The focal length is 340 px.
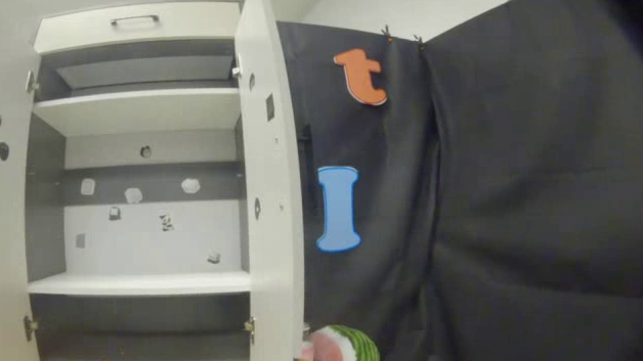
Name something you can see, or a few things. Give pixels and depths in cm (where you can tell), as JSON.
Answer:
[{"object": "drawer", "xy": [137, 18], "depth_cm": 59.5}, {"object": "white shoe cabinet", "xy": [142, 282]}, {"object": "watermelon slice", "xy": [348, 353], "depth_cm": 74.1}]

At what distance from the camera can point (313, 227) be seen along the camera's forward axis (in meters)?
1.043

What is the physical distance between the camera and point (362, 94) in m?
1.192

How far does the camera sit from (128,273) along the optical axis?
722 millimetres

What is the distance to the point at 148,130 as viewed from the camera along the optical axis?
0.797 meters

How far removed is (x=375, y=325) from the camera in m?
1.095

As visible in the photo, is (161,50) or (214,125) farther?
(214,125)

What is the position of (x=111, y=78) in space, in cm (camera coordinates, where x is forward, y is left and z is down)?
(73.1, 53.9, -35.2)

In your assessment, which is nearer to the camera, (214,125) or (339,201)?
(214,125)

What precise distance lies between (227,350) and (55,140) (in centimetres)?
77.5

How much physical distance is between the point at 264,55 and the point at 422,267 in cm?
101.8

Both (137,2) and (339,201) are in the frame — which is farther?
(339,201)

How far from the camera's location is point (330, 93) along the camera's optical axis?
1153mm

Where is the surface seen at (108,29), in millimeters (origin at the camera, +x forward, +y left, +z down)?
(561, 429, -425)

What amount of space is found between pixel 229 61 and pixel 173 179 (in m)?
0.397

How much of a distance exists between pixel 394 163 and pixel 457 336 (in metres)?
0.760

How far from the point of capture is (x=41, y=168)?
54.4 centimetres

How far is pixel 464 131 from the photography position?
1.142 meters
